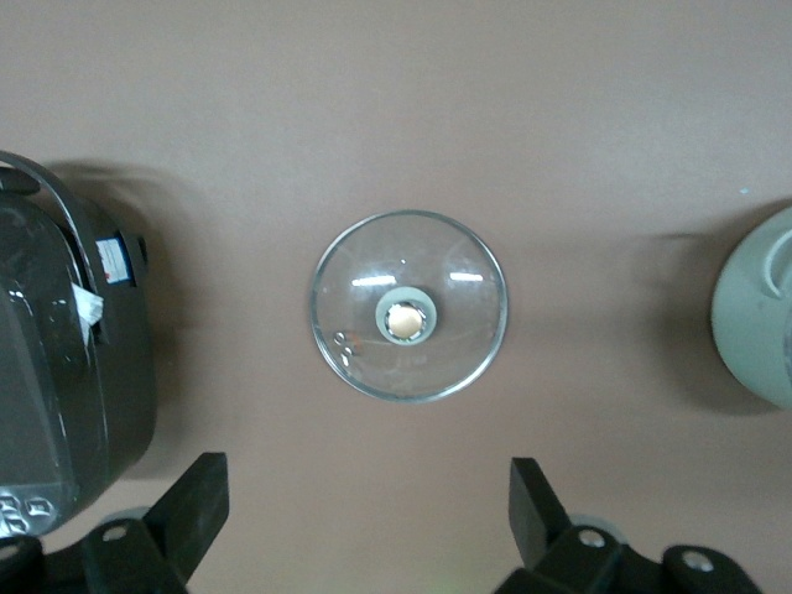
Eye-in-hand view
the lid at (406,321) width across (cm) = 24.1
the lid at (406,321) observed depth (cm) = 52.4
